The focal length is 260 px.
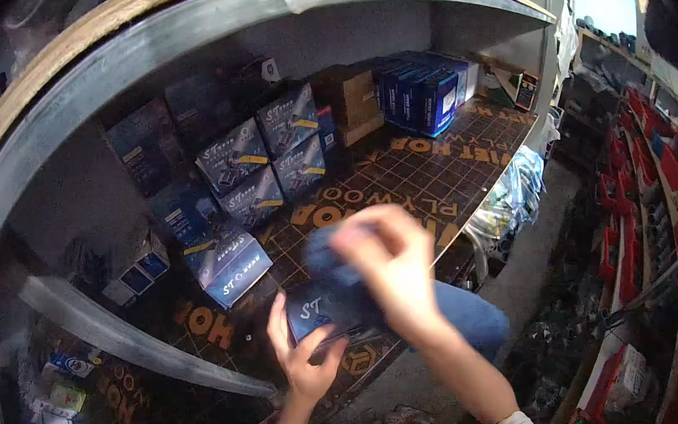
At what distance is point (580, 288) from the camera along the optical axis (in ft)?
3.23

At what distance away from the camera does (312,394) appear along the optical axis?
0.818 ft

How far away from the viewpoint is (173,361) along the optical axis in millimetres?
141

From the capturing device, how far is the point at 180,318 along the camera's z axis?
41.5 cm

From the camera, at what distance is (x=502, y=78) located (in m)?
0.74

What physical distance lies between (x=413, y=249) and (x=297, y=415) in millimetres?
256

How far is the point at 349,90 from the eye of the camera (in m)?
0.67

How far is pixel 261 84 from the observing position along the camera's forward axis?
457 mm

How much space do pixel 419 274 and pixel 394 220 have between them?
0.05m

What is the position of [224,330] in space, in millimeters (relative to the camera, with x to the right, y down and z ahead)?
(-203, 207, 390)

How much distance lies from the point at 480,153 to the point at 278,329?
0.63 metres

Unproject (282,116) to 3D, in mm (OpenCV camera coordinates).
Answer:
(-103, -176, 447)

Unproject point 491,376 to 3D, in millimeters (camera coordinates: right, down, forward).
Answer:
(160, 167, 193)

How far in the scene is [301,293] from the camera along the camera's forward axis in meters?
0.25

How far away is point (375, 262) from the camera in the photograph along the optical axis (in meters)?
0.20

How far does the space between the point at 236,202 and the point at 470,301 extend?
0.43 meters

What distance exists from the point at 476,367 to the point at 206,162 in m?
0.48
